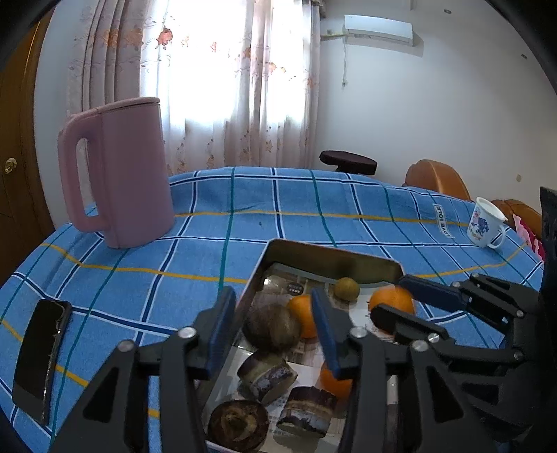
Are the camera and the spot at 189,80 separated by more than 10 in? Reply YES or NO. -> YES
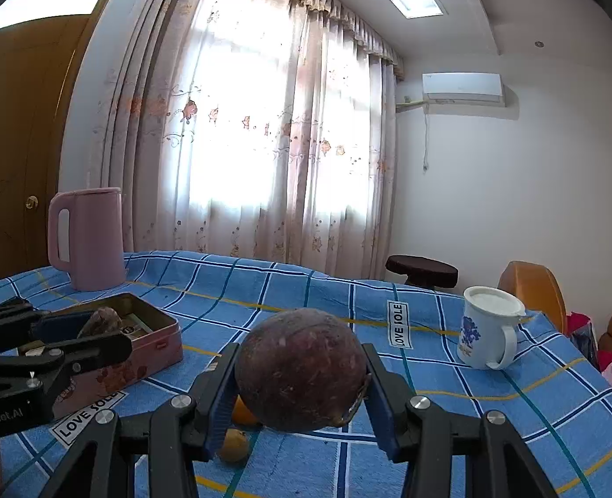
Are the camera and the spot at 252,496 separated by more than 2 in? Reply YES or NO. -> YES
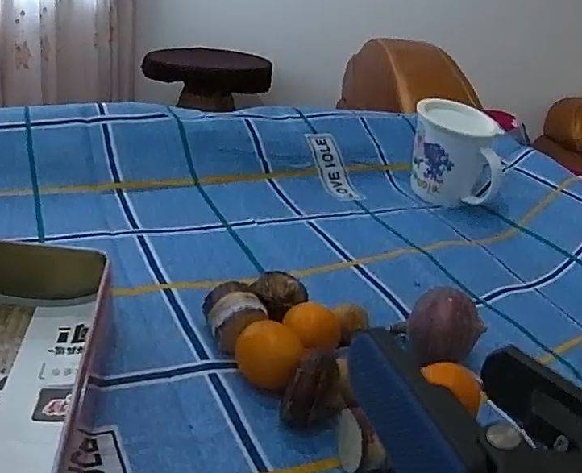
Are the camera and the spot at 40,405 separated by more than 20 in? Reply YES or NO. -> NO
